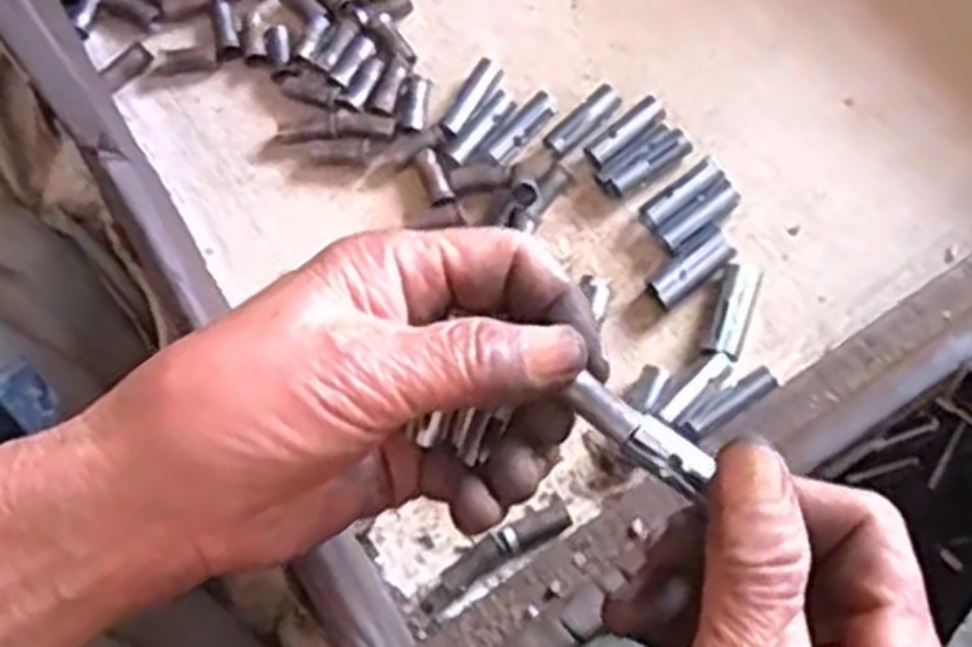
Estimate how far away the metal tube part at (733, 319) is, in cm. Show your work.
Opposite edges: (747, 262), (717, 357)
Physical span: about 3.8 cm
Span in pixels = sqrt((747 - 717)^2 + (357 - 262)^2) = 100 px
Focal length: about 1050 px
Depth = focal length * physical span / span in pixels = 1050 * 3.8 / 100 = 39.9 cm
